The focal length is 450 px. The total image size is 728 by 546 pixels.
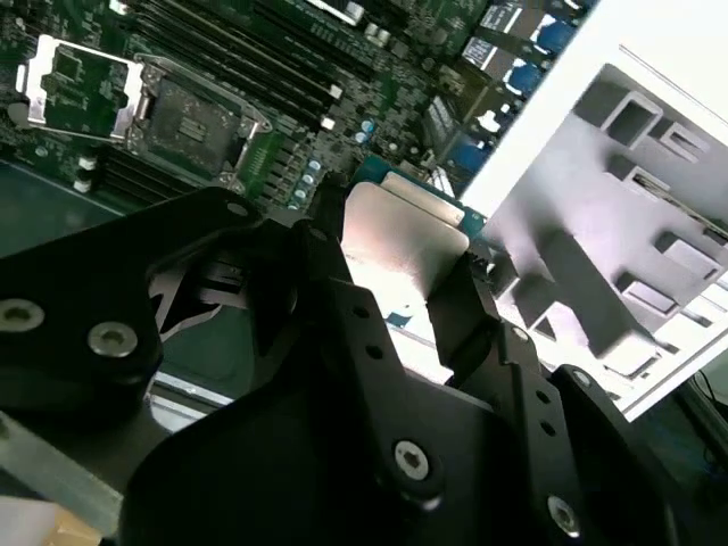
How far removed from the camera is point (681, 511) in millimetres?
79

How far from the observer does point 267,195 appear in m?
0.358

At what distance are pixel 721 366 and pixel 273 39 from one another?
1.658 m

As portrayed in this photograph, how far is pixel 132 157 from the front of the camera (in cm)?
34.7

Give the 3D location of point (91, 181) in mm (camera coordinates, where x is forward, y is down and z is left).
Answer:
(345, -69, 208)

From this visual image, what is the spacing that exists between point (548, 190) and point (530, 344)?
0.284 meters

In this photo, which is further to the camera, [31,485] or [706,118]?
[706,118]

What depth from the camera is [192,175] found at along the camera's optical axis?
352mm

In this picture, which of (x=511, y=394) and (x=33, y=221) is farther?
(x=33, y=221)

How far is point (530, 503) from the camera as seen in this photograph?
0.065 meters

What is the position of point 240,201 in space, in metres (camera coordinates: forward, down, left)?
(0.109, -0.017, 0.029)

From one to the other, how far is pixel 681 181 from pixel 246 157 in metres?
0.345

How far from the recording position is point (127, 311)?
0.068 m

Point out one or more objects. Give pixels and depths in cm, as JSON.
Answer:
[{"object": "fixture", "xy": [614, 228], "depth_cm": 38.0}, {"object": "cpu", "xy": [404, 243], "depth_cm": 14.4}]

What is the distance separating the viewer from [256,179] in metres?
0.354

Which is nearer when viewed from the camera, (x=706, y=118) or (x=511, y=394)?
(x=511, y=394)

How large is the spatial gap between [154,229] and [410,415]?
5.9cm

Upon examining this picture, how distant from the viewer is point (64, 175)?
14.03 inches
